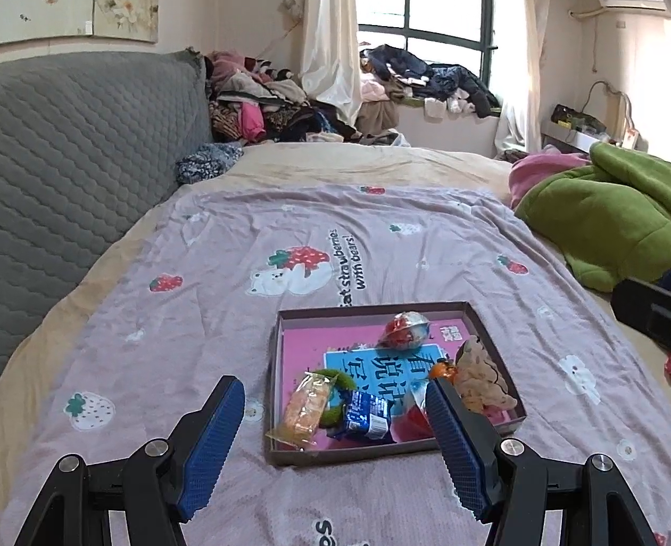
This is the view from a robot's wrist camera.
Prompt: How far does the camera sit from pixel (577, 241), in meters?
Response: 0.650 meters

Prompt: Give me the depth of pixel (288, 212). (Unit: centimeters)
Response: 81.7 centimeters

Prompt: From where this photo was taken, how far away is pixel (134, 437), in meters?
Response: 0.308 meters

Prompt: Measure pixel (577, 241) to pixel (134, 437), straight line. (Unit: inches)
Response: 37.5 inches

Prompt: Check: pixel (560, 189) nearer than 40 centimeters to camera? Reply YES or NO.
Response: NO

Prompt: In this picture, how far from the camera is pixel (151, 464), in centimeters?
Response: 6.3 centimeters

